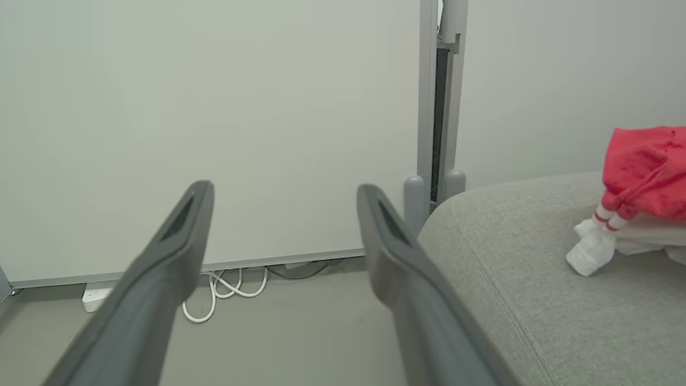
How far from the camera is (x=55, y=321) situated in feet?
2.40

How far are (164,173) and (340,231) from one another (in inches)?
14.75

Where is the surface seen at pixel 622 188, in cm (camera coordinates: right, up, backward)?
(19.7, 0.3, -28.2)

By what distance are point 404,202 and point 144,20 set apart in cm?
58.0

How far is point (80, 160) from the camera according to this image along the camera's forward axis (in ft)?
2.05

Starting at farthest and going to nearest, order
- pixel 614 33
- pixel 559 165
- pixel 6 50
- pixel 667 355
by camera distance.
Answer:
1. pixel 559 165
2. pixel 614 33
3. pixel 6 50
4. pixel 667 355

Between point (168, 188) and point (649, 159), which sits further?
point (168, 188)

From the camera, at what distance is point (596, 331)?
0.28m

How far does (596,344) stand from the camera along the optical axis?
26.8cm

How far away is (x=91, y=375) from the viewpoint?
0.168 feet

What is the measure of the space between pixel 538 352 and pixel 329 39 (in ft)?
1.68

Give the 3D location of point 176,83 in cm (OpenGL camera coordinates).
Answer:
(-28.7, 19.0, -59.1)

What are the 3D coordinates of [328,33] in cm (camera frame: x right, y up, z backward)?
(-2.5, 26.5, -59.3)

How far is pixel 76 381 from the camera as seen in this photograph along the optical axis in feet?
0.16

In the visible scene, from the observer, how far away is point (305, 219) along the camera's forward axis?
0.76 m

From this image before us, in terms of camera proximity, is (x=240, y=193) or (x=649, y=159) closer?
(x=649, y=159)

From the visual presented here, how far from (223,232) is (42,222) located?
379 mm

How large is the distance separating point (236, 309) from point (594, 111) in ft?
2.64

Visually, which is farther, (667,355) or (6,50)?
(6,50)

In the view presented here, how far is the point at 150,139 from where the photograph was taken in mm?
628

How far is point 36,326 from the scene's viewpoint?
715 millimetres

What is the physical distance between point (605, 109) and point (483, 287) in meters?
0.58

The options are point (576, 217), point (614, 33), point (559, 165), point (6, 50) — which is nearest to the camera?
point (576, 217)
